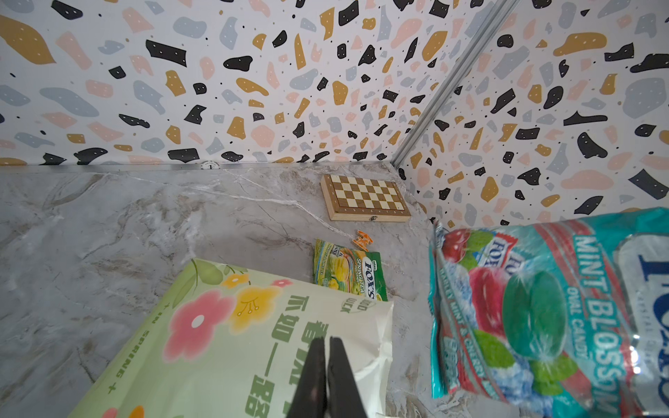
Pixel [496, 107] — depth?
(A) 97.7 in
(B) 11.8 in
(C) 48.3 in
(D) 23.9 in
(D)

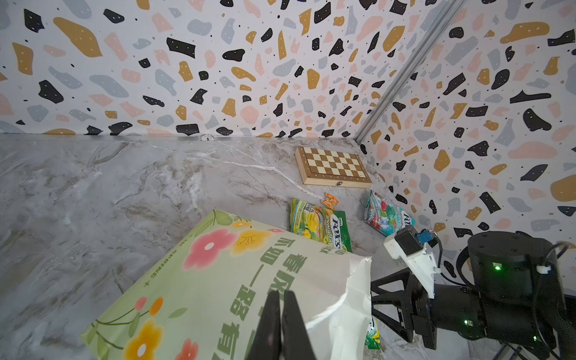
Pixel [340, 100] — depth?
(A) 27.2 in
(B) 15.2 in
(A)

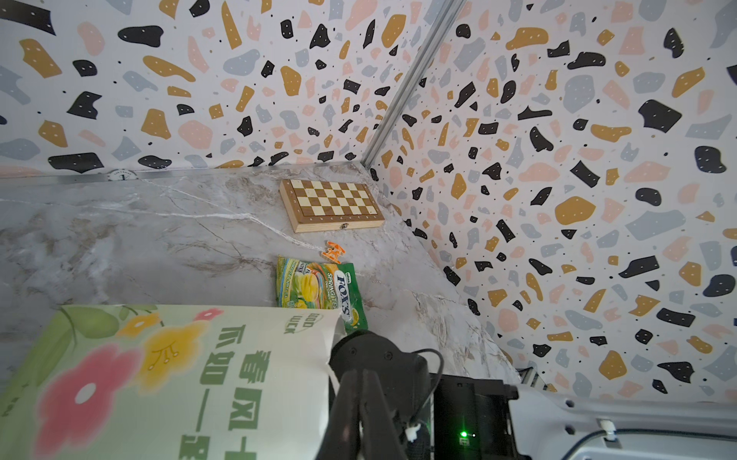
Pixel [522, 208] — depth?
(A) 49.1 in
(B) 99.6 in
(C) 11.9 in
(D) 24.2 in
(D)

